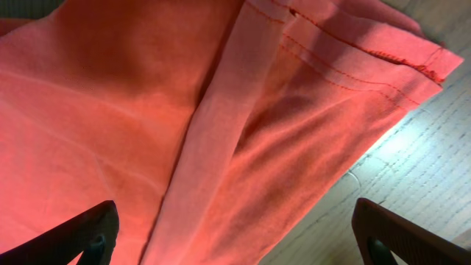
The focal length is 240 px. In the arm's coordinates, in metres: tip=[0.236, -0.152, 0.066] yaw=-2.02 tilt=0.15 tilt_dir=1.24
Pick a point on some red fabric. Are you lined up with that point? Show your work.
Red fabric: pixel (188, 117)
Spot straight below the gripper: (250, 135)
Gap right in the image ≈ -0.043 m
Gap up in the image ≈ 0.010 m
Image right, in the arm's axes = (cos(yaw), sin(yaw)) = (cos(-2.02), sin(-2.02)) = (-0.434, -0.901)
Image up, in the arm's axes = (-sin(yaw), cos(yaw)) = (0.901, -0.434)
Move = gap right × image right + gap up × image up = -0.043 × (-0.434, -0.901) + 0.010 × (0.901, -0.434) = (0.028, 0.034) m
Goal = tip + move = (0.236, -0.152) + (0.028, 0.034) = (0.264, -0.118) m
Length of the move = √(0.028² + 0.034²) = 0.044 m
Lined up (within 0.02 m)? 0.044 ≥ 0.02, so no
